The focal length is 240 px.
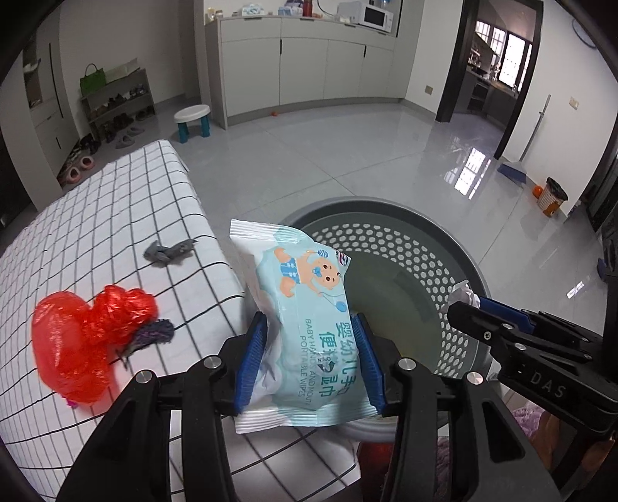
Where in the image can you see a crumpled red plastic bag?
(84, 336)

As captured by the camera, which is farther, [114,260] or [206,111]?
[206,111]

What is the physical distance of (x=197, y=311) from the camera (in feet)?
0.673

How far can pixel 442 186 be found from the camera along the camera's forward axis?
1.159 metres

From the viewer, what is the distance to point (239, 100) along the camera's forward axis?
51.49 inches

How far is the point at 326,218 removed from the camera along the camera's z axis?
0.277 meters

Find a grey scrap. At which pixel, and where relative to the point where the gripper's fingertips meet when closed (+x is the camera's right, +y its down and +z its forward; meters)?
(167, 251), offset (-0.159, -0.043, 0.102)

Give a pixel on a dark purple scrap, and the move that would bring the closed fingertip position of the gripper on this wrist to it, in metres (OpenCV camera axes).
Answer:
(152,332), offset (-0.145, 0.034, 0.047)

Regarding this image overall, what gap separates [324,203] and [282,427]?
9.01 inches

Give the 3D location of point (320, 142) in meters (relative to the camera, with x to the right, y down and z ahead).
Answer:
(0.070, -0.709, 1.322)

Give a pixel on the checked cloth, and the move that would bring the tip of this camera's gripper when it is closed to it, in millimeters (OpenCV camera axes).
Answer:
(115, 216), offset (-306, -101, 147)

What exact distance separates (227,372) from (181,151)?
63.00 inches

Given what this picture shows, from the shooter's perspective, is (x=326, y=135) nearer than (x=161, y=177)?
No

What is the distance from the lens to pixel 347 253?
343 mm

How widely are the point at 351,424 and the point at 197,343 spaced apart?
146mm

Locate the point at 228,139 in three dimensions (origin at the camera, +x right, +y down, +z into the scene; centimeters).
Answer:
(-52.3, -76.5, 132.4)

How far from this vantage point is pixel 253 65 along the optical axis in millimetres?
1146

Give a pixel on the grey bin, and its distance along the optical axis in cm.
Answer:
(475, 273), 23.0 cm

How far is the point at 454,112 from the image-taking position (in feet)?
8.127

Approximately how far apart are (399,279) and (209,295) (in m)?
0.271

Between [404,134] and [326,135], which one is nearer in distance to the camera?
[326,135]

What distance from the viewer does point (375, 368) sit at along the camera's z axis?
0.076 metres
